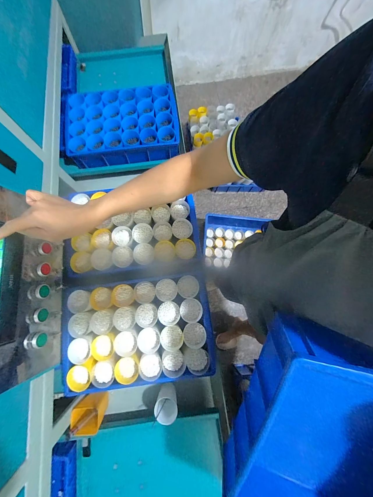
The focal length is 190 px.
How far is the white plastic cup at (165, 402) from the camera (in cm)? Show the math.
Edges: (166, 383), (166, 426)
Actual span ≈ 12.5 cm
Apparent span = 426 - 383 = 43 px
Depth = focal length · actual span / apparent span = 190 · 12.5 / 43 = 55.2 cm
